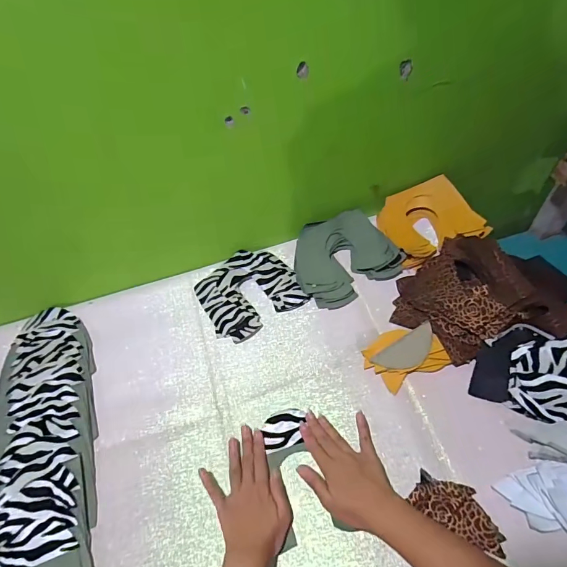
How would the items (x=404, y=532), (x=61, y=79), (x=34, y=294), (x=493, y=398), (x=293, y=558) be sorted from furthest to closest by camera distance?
1. (x=34, y=294)
2. (x=61, y=79)
3. (x=493, y=398)
4. (x=293, y=558)
5. (x=404, y=532)

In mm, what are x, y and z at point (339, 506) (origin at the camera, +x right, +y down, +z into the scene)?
(64, 255, 440)

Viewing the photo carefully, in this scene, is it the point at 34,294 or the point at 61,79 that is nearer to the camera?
the point at 61,79

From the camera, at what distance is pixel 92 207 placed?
2.113ft

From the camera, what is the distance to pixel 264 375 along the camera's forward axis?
1.899ft

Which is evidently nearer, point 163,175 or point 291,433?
point 291,433

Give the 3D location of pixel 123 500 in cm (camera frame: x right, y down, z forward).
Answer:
(-20.6, 28.0, 49.6)

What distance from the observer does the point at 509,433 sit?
19.43 inches

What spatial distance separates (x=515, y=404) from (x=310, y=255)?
0.369 metres

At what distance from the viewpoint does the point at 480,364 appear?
537 mm

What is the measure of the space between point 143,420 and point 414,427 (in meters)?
0.378

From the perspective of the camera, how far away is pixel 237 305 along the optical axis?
0.647 metres

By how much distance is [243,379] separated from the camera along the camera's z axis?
580mm

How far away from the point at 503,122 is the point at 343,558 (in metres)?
0.712

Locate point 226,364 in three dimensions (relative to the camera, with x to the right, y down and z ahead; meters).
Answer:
(-0.088, 0.126, 0.596)

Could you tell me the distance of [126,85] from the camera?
25.47 inches

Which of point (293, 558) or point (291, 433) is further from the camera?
point (291, 433)

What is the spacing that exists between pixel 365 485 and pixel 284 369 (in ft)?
0.646

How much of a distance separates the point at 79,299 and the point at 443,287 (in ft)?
2.041

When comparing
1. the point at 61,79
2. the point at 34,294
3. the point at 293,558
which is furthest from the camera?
the point at 34,294

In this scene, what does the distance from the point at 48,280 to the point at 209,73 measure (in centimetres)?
45.1

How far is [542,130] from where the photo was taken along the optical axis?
2.171 feet

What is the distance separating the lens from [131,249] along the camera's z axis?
68.3 cm
